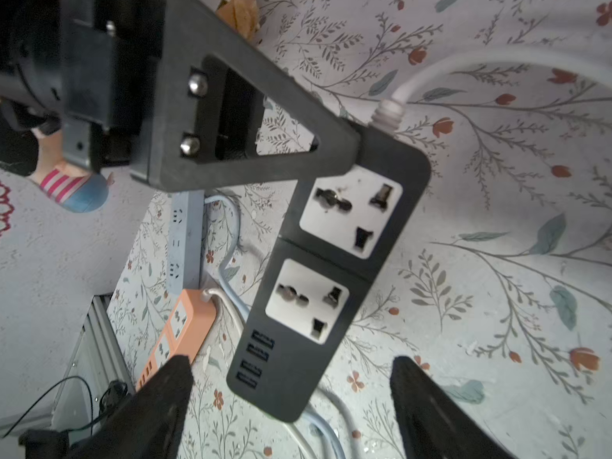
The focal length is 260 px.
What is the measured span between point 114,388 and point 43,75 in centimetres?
49.3

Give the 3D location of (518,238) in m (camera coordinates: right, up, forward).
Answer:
(0.142, -0.005, 0.185)

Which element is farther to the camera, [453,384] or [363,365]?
[363,365]

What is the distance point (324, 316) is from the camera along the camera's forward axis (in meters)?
0.132

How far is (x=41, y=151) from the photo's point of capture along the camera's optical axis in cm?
32.7

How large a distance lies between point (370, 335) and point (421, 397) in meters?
0.154

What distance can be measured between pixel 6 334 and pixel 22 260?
156 millimetres

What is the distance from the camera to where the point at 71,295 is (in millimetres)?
537

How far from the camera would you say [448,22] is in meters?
0.236

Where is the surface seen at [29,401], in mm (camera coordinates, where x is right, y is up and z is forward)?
(-627, -362, 559)

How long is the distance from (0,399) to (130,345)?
0.373m

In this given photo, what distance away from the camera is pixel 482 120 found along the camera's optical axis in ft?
0.684

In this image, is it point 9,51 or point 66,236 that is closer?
point 9,51

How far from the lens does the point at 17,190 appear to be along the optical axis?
0.412 meters

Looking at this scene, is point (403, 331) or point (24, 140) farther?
point (24, 140)

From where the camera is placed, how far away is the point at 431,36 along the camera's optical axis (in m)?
0.242

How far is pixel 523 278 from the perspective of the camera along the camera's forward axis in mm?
180

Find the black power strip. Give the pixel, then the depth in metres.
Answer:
(328, 278), 0.126 metres
